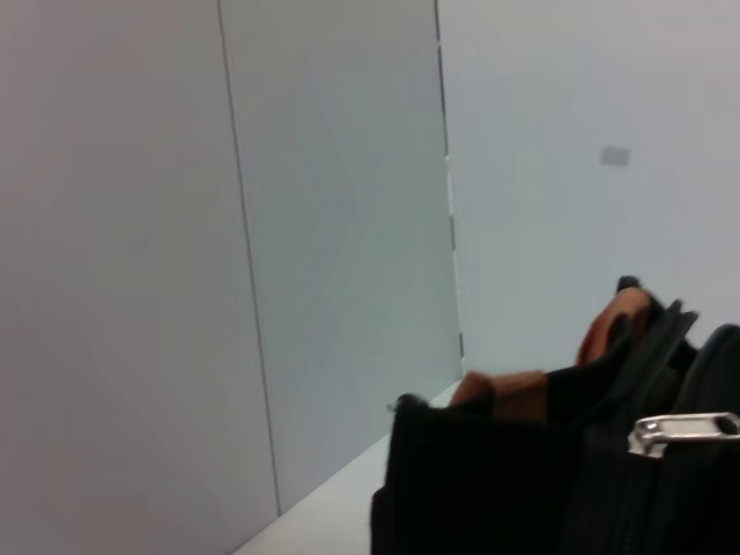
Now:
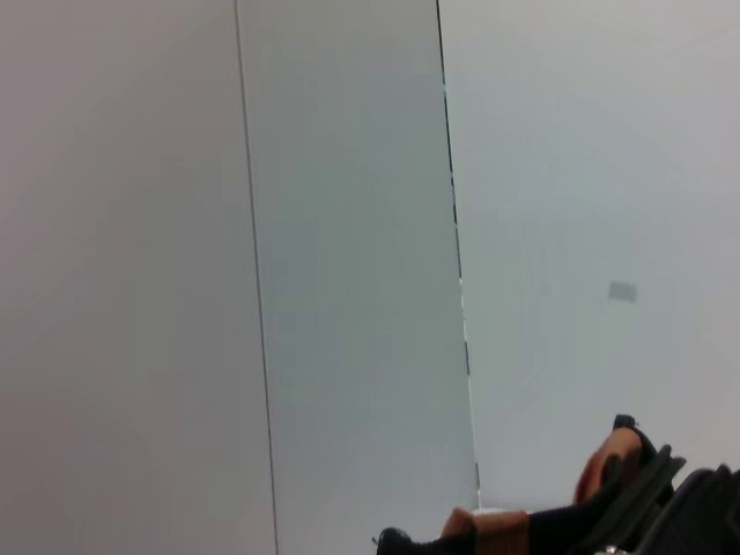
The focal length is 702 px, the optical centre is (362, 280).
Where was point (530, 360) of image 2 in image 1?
[518, 232]
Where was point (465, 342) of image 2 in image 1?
[451, 217]
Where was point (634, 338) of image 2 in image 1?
[625, 204]
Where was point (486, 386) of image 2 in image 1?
[473, 261]
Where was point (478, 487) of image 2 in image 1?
[462, 356]
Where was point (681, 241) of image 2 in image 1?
[678, 99]
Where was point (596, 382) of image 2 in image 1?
[585, 251]
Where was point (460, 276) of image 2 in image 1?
[447, 153]
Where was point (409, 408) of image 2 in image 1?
[398, 285]
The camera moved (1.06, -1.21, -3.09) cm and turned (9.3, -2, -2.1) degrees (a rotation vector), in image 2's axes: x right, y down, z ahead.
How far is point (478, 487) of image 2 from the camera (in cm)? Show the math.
Match in image 1: (462, 356)
Lens distortion: small
Corrected for the turn = (462, 356) rotated by (-9.3, 2, 2.1) degrees = (486, 479)
Shift in x = 486 − 478 = 8 px, too small to triangulate
Depth ≈ 92.2 cm
